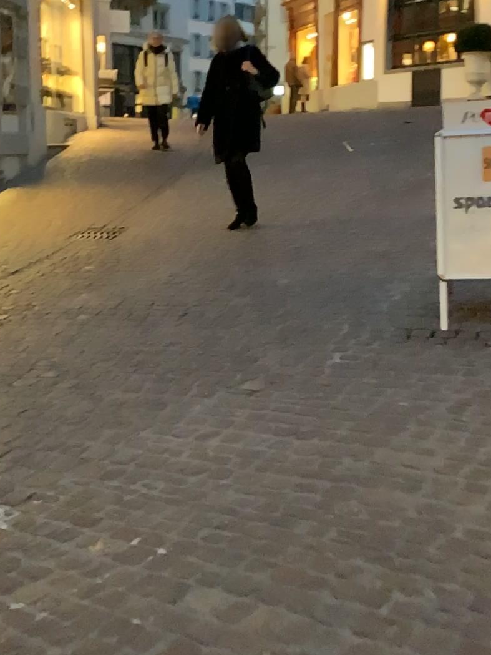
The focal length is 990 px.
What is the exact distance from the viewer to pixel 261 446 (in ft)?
11.5

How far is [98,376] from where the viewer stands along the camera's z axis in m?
4.38

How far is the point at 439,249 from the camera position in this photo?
185 inches

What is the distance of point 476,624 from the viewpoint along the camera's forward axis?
2337mm

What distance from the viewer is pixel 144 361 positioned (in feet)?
14.9

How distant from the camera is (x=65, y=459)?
3.53 metres

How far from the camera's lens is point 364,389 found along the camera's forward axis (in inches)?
156

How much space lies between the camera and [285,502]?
3.05 meters

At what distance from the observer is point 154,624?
2.47 meters

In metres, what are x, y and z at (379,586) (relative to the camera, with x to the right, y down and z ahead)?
(0.33, 0.64, 2.53)
